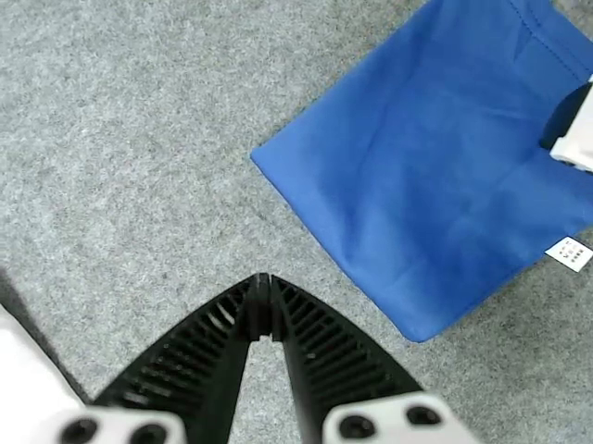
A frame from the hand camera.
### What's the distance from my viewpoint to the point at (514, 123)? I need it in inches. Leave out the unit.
9.8

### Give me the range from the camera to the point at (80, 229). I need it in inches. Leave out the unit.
12.2

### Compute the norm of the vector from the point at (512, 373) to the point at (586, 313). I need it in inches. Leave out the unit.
2.2

